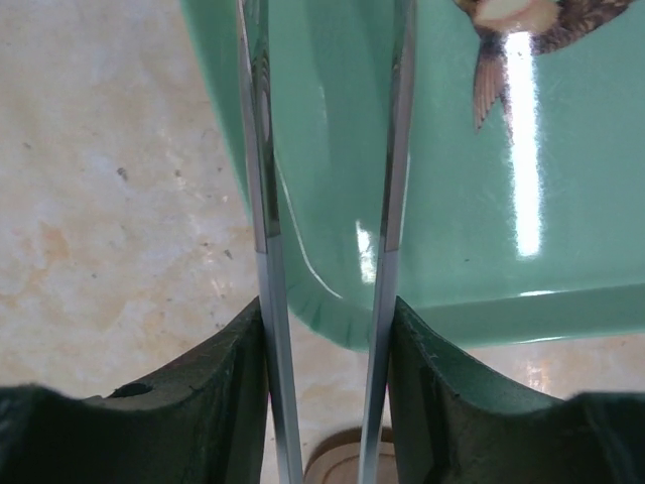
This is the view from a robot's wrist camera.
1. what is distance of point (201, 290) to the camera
0.209 m
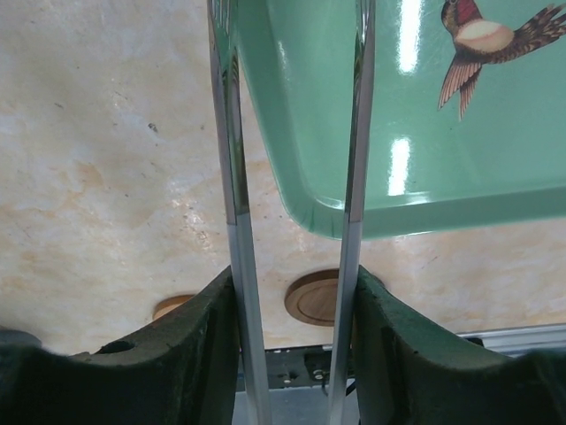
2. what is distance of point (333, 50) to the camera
0.166 m
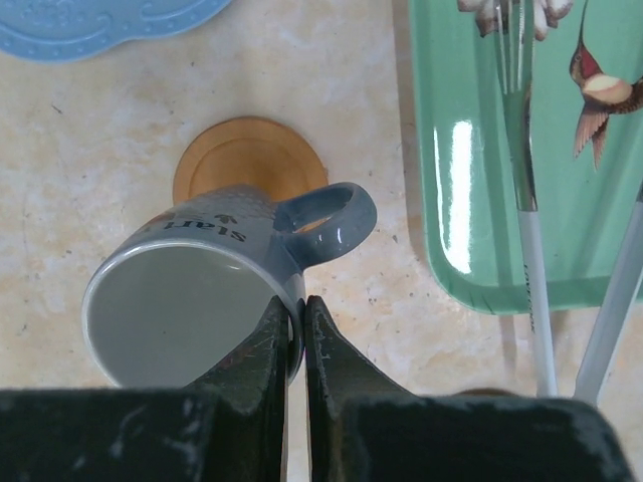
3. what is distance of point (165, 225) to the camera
0.130 m
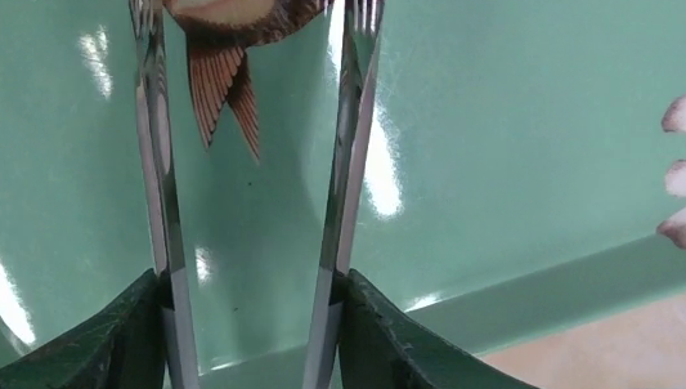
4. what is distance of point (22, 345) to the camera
0.155 m
